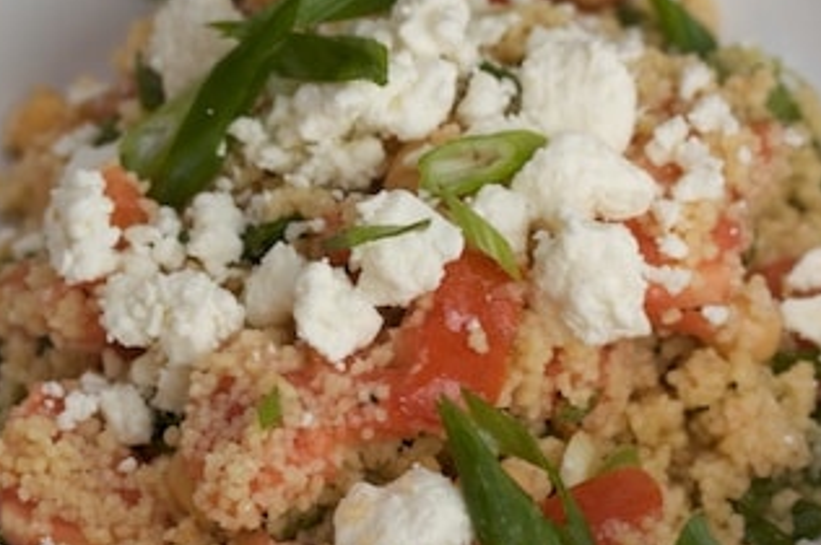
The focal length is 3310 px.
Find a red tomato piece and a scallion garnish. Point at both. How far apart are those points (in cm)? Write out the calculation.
Red tomato piece: at (455, 341), depth ≈ 46.6 cm
Scallion garnish: at (263, 60), depth ≈ 49.6 cm
Gap across the image ≈ 4.9 cm
Depth gap = 49.6 - 46.6 = 3.0 cm
Total distance = √(gap across the image² + depth gap²) = √(4.9² + 3.0²) = 5.7 cm
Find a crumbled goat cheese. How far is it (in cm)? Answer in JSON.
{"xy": [401, 538], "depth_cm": 45.0}
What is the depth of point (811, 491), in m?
0.49
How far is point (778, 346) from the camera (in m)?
0.50
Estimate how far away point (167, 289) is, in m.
0.48
